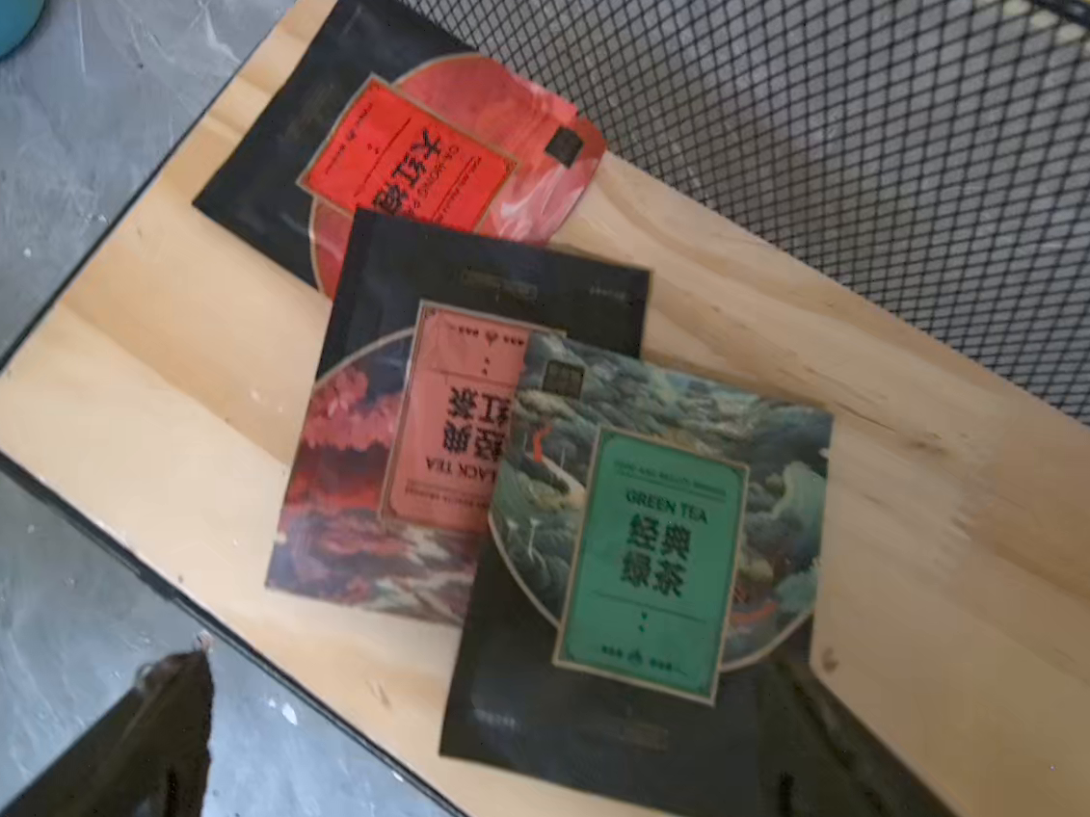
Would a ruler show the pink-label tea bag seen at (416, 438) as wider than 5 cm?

nope

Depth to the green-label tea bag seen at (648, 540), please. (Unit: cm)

~15.1 cm

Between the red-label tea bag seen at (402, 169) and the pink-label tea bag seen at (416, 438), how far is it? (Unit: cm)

~6.8 cm

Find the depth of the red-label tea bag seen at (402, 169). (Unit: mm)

~177 mm

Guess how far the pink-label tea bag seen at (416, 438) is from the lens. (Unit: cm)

~15.8 cm

